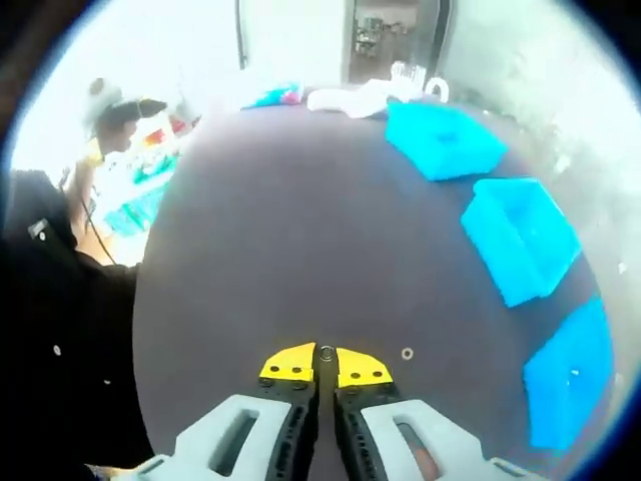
Q1. Could you estimate how far the large dark round table at (300, 251) is from the camera?
a: 8.3 cm b: 17.3 cm c: 4.0 cm
A1. b

Q2. Is the point at (181, 134) nearer to the point the photo was taken from than the point at (420, 374)?
a: Yes b: No
A2. b

Q3. Between the point at (264, 177) and the point at (154, 291), which is at greater depth?
a: the point at (154, 291) b: the point at (264, 177)
A3. b

Q4. Depth of the point at (514, 263) from the viewer?
a: 35.3 cm b: 13.1 cm c: 21.5 cm
A4. b

